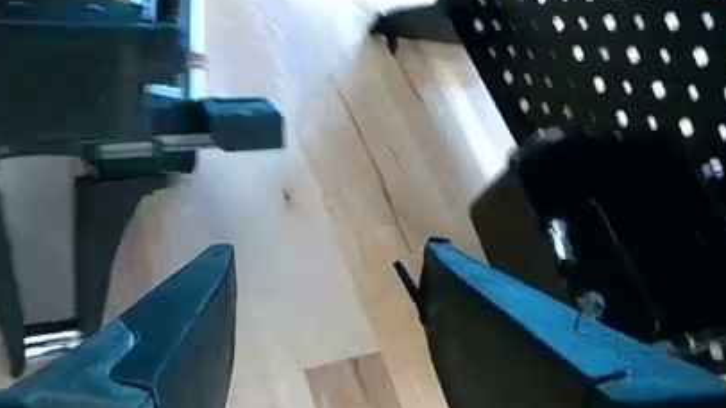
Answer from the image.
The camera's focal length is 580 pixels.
Q: Lining up with the peg board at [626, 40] — what's the left/right and up/down move for the gripper? I need it in m. Roughly is fine.
A: 0.19 m to the right, then 0.01 m up
Q: Approach-axis distance from fingertips to the peg board, please. I need it in m. Roughly is fine.
A: 0.24 m
